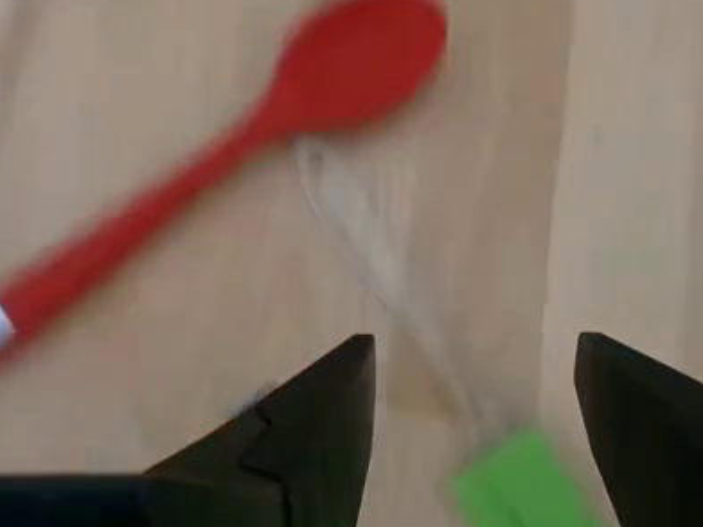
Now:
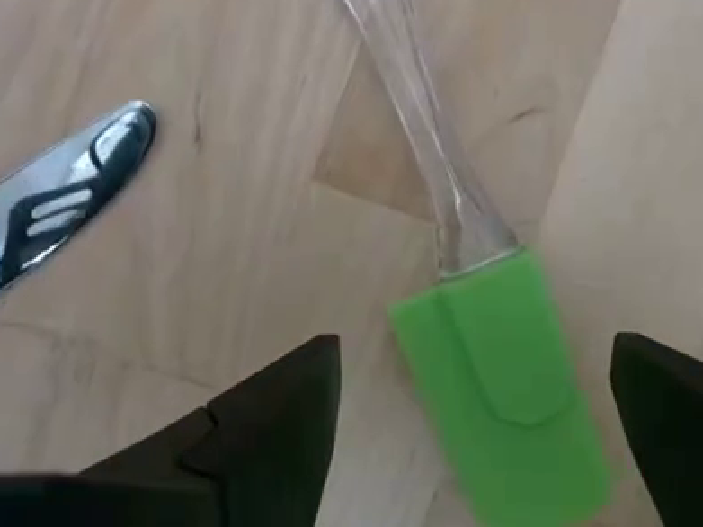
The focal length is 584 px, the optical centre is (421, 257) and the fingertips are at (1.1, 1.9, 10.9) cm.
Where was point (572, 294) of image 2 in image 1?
[571, 450]
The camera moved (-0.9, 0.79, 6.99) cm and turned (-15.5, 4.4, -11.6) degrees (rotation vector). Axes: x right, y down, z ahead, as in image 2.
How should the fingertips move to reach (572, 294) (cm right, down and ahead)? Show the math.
Same point in image 1: (571, 450)
Lens distortion: small
Corrected for the turn = (571, 450) rotated by (15.5, -4.4, 11.6) degrees = (494, 305)
Shift in x = 494 - 572 = -78 px
Pixels from centre = 494 - 421 = 73 px
Depth = (focal length * move right - pixels from centre * move ahead) / shift = (584 * (-0.9) - 73 * 6.99) / (-78) = (-525.6 - 510.27) / (-78) = -1035.87 / (-78) = 13.3 cm
Right of the camera = (x - centre x) * depth / focal length = (572 - 421) * 13.3 / 584 = 3.4 cm
Down from the camera = (y - centre y) * depth / focal length = (294 - 257) * 13.3 / 584 = 0.8 cm
Offset = (right, down, depth) - fingertips = (3.4, 0.8, 13.3) - (1.1, 1.9, 10.9) = (2.3, -1.1, 2.4) cm
Between the fingers? no
